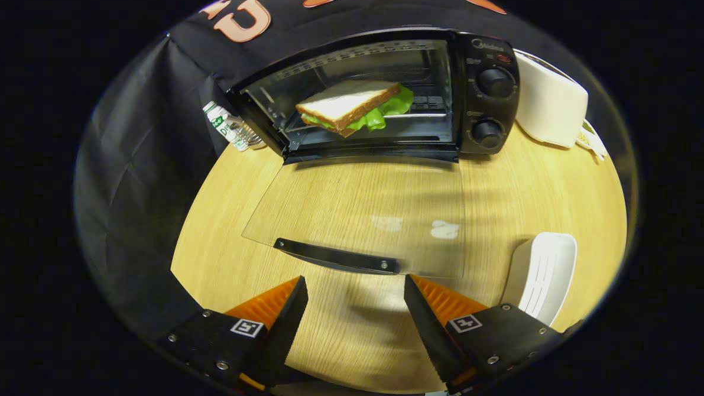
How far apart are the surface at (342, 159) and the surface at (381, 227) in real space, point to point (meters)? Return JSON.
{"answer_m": 0.136}
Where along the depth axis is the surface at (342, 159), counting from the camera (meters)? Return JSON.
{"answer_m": 0.290}
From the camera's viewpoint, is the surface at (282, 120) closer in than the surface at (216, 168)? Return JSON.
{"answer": true}
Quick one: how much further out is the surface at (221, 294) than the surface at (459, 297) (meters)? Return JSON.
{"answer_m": 0.147}
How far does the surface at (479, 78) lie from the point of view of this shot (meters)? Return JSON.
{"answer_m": 0.110}
